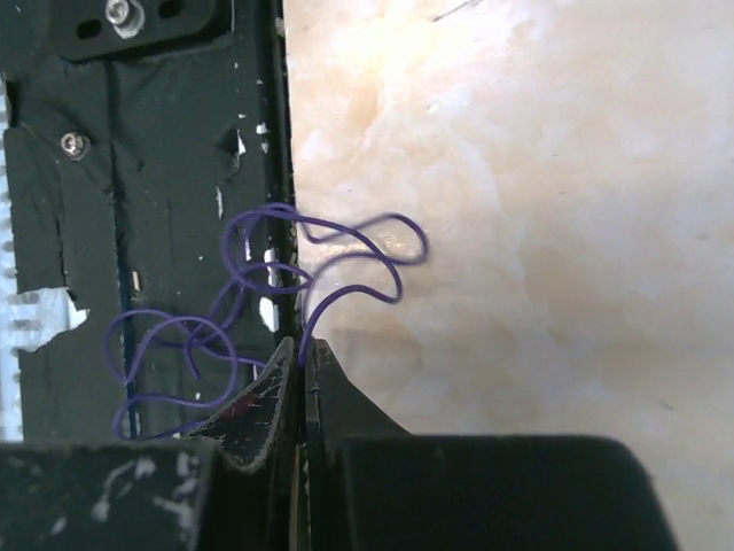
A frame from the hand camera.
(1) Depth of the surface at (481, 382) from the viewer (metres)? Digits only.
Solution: 0.159
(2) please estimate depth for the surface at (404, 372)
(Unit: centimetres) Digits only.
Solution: 16.4
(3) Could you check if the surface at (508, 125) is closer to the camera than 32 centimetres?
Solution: Yes.
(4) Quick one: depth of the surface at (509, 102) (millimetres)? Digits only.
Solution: 154
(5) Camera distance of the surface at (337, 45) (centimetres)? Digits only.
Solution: 16.5
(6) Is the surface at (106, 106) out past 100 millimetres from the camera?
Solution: Yes.
